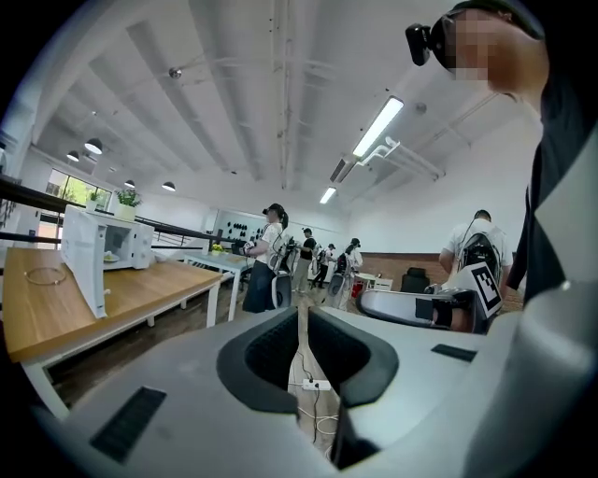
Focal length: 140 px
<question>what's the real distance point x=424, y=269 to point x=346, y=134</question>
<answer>303.9 centimeters</answer>
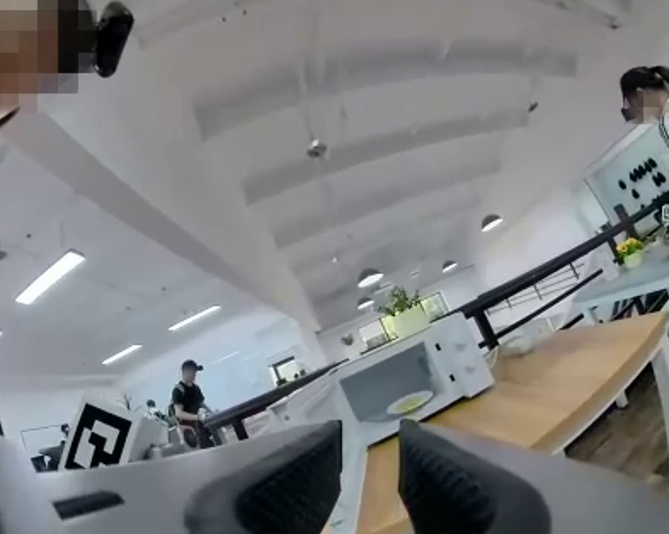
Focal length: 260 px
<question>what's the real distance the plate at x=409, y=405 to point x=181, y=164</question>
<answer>219.0 centimeters</answer>
